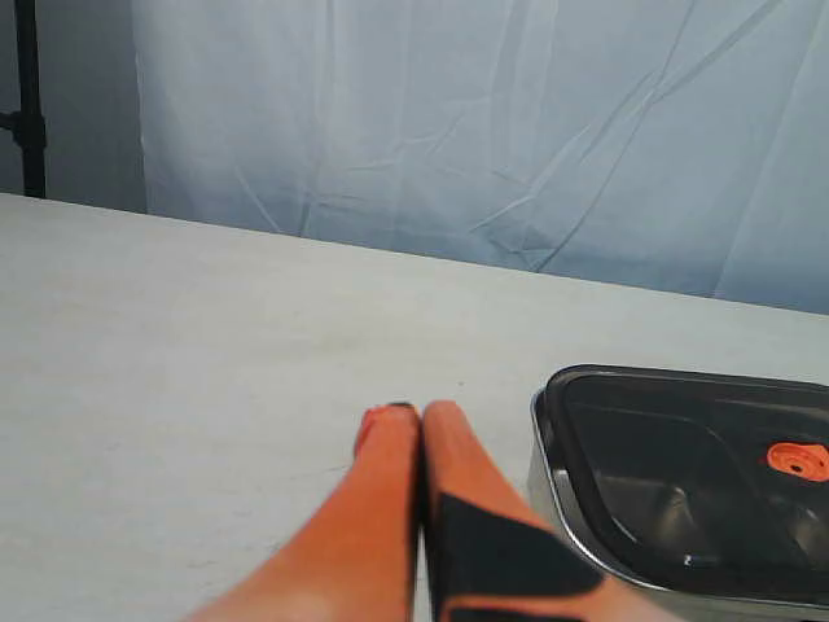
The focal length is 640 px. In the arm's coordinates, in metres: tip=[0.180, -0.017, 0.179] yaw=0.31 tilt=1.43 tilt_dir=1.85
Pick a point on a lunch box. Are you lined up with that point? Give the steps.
Lunch box: pixel (571, 518)
Where the gripper would land if lowered straight down: below the picture
Offset right in the picture ≈ 0.098 m
Offset up in the picture ≈ 0.112 m
Picture right, in the arm's axes = (cos(yaw), sin(yaw)) = (cos(0.31), sin(0.31)) = (0.952, 0.305)
Picture up, in the arm's axes = (-sin(yaw), cos(yaw)) = (-0.305, 0.952)
Move = offset right · picture right + offset up · picture up = 0.098 · (0.952, 0.305) + 0.112 · (-0.305, 0.952) = (0.059, 0.137) m
Target = tip + move = (0.180, -0.017) + (0.059, 0.137) = (0.239, 0.120) m
Distance to move = √(0.059² + 0.137²) = 0.149 m
Lined up (within 0.02 m)? 0.149 ≥ 0.02, so no
